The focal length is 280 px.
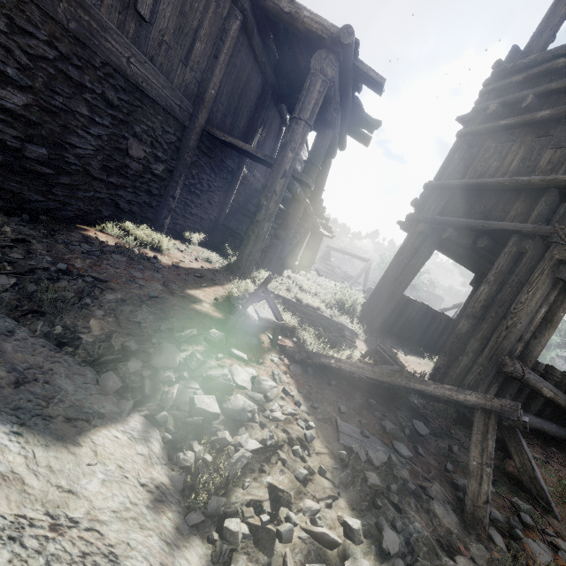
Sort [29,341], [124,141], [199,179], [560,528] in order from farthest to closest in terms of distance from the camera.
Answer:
[199,179] > [124,141] > [560,528] > [29,341]

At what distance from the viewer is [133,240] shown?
4852 millimetres

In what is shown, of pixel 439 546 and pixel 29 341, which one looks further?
pixel 29 341

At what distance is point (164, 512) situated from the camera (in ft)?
4.58

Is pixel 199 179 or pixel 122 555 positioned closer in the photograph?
pixel 122 555

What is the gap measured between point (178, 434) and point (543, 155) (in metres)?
6.93

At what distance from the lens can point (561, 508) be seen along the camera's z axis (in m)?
2.72

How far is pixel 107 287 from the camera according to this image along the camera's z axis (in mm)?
2918

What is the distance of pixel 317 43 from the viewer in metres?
5.53

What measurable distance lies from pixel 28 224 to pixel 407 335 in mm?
8464

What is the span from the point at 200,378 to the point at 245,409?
1.55 ft

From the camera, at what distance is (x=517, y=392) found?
14.9ft

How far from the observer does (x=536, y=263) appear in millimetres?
4367

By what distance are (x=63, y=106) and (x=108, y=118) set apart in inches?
26.4

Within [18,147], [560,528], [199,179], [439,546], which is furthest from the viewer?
[199,179]

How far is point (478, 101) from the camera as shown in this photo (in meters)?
6.65

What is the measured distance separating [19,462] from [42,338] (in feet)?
3.67

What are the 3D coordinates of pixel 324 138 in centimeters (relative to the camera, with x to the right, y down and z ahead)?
(111, -389, 761)

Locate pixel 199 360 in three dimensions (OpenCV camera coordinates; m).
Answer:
(-0.69, 0.64, 2.33)

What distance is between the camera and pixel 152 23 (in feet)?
13.6

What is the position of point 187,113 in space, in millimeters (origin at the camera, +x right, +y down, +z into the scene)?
(-1874, -3308, 5527)

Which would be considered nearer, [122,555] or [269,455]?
[122,555]

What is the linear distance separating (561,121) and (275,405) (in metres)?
6.76
